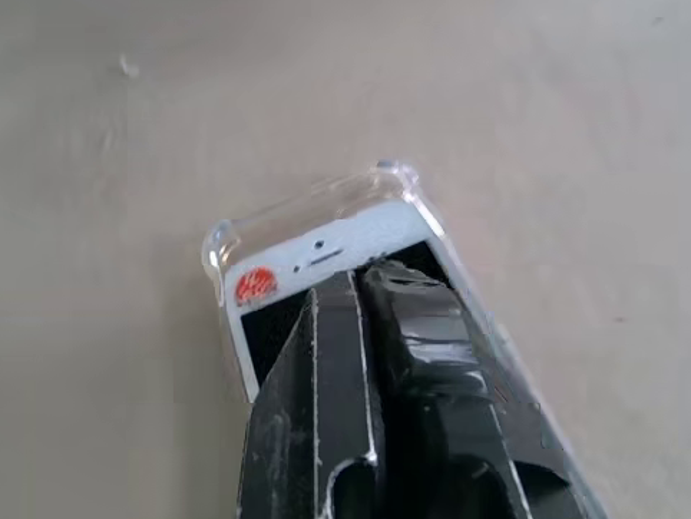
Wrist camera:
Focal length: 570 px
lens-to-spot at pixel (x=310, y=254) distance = 14 centimeters
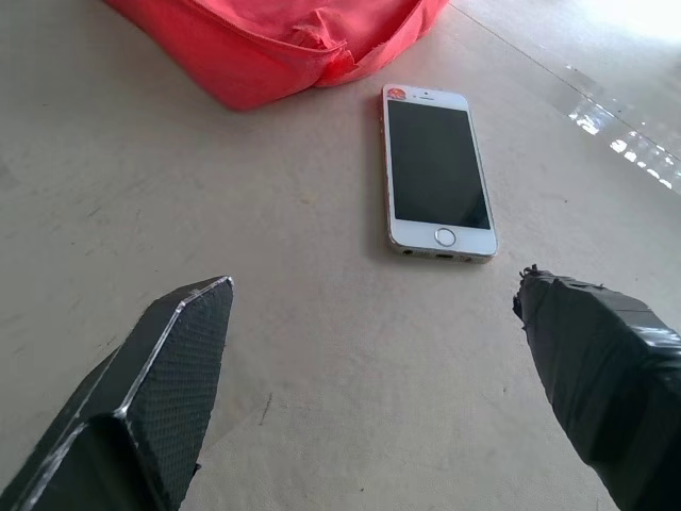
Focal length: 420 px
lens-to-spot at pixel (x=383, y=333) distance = 17 centimeters
